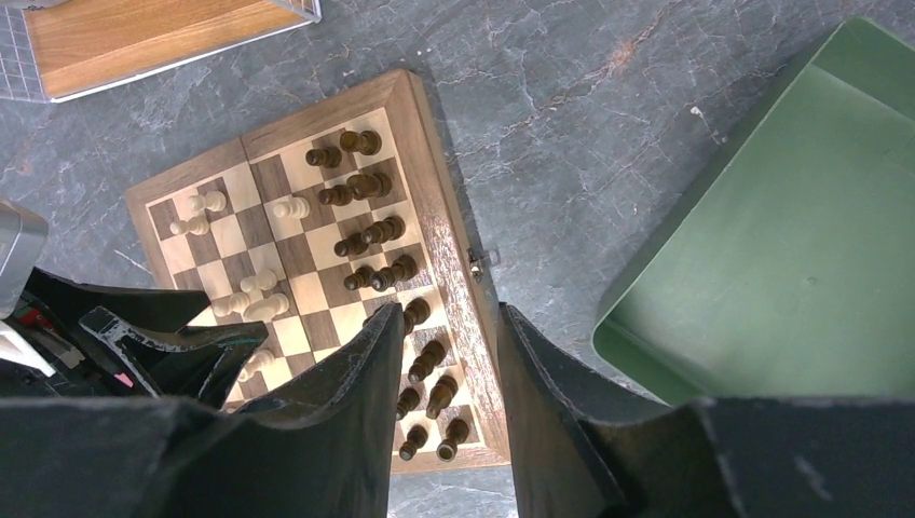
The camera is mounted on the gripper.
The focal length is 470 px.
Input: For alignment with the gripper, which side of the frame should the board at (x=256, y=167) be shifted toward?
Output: Right.
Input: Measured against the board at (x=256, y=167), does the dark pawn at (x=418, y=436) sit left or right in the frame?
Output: Right.
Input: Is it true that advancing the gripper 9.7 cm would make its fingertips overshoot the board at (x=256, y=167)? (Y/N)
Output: N.
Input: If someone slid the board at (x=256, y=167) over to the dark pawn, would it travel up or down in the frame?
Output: Down.
